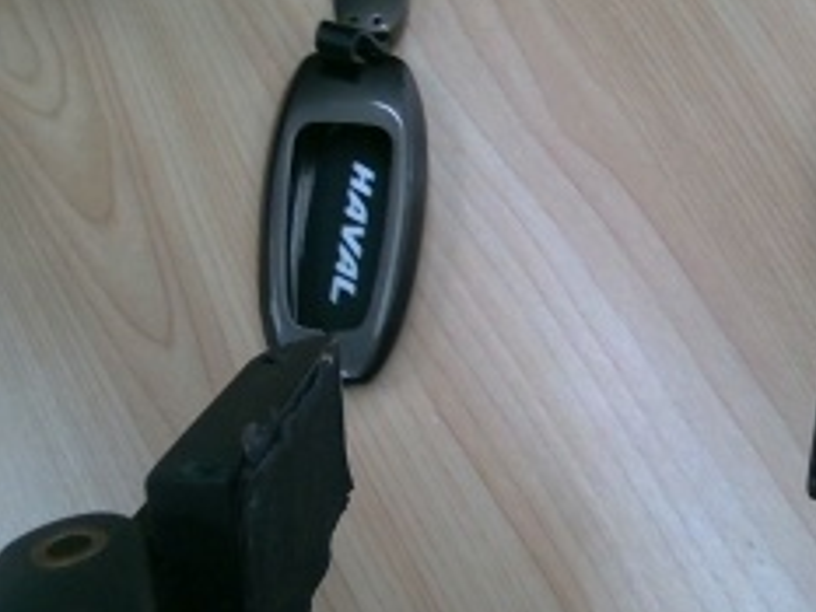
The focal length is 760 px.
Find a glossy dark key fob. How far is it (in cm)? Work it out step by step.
Position in the image: (348, 169)
Opposite edges: (263, 207), (423, 223)
Size in pixels = √((423 − 263)² + (223 − 207)²) = 161 px
Physical size ≈ 4.0 cm
Distance from the camera = focal length × physical size ÷ size in pixels = 760 × 4.0 ÷ 161 = 18.9 cm
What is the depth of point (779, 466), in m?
0.195
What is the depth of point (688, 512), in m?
0.192
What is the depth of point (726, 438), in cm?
19.7
